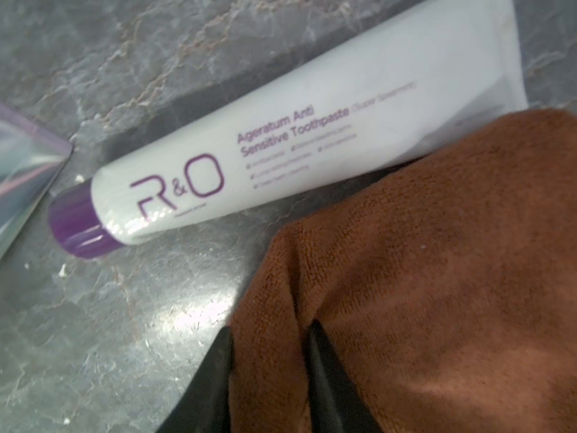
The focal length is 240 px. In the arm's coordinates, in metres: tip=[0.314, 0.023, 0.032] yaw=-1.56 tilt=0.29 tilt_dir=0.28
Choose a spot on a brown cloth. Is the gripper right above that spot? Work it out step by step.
Brown cloth: at (455, 275)
Spot straight below the gripper: (270, 350)
Gap right in the picture ≈ 0.066 m
Gap up in the picture ≈ 0.030 m
Picture right, in the arm's axes = (cos(yaw), sin(yaw)) = (cos(-1.56), sin(-1.56)) = (0.011, -1.000)
Picture up, in the arm's axes = (-sin(yaw), cos(yaw)) = (1.000, 0.011)
Move = gap right × picture right + gap up × picture up = 0.066 × (0.011, -1.000) + 0.030 × (1.000, 0.011) = (0.031, -0.066) m
Goal = tip + move = (0.314, 0.023) + (0.031, -0.066) = (0.345, -0.043) m
Length of the move = √(0.031² + (-0.066)²) = 0.073 m
Lined up (within 0.02 m)? 0.073 ≥ 0.02, so no
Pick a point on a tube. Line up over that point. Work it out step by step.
Tube: at (412, 84)
Spot straight below the gripper: (270, 350)
Gap right in the picture ≈ 0.045 m
Gap up in the picture ≈ 0.091 m
Picture right, in the arm's axes = (cos(yaw), sin(yaw)) = (cos(-1.56), sin(-1.56)) = (0.011, -1.000)
Picture up, in the arm's axes = (-sin(yaw), cos(yaw)) = (1.000, 0.011)
Move = gap right × picture right + gap up × picture up = 0.045 × (0.011, -1.000) + 0.091 × (1.000, 0.011) = (0.091, -0.044) m
Goal = tip + move = (0.314, 0.023) + (0.091, -0.044) = (0.405, -0.021) m
Length of the move = √(0.091² + (-0.044)²) = 0.101 m
Already lined up (within 0.02 m)? 0.101 ≥ 0.02, so no
